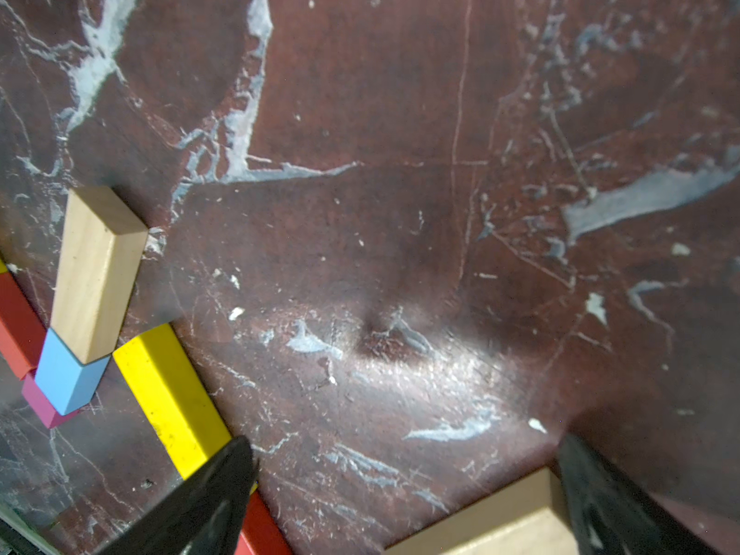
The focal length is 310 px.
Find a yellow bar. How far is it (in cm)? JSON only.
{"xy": [159, 374], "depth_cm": 14.3}
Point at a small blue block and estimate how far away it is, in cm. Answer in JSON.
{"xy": [67, 380], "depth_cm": 17.9}
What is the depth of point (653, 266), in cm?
7.7
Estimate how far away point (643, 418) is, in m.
0.09
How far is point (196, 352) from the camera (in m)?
0.15
